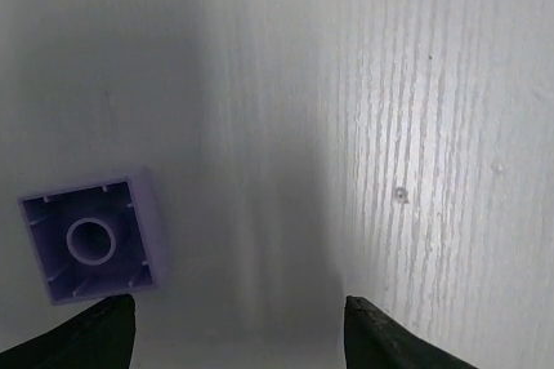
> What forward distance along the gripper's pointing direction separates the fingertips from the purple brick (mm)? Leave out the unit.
16
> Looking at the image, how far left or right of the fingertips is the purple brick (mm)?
left by 41
